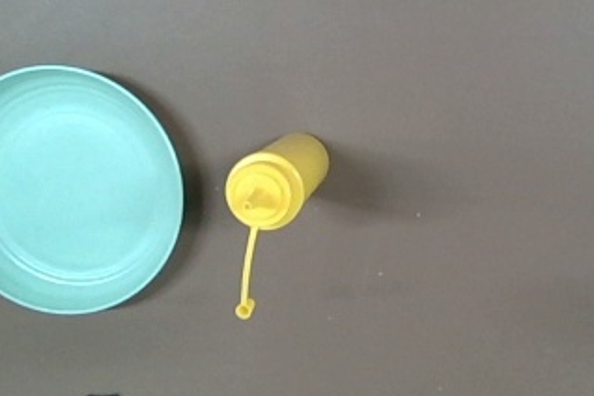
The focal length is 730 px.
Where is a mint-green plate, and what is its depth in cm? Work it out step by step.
Location: (58, 172)
Endpoints: (60, 68), (60, 312)
Apparent span = 312 - 68 = 244 px
Physical span ≈ 19.5 cm
Distance from the camera = focal length * physical span / apparent span = 730 * 19.5 / 244 = 58.3 cm
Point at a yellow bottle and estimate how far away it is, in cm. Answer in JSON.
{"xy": [269, 182], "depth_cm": 42.6}
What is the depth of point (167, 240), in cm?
56.6
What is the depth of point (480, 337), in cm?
58.5
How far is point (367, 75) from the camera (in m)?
0.56
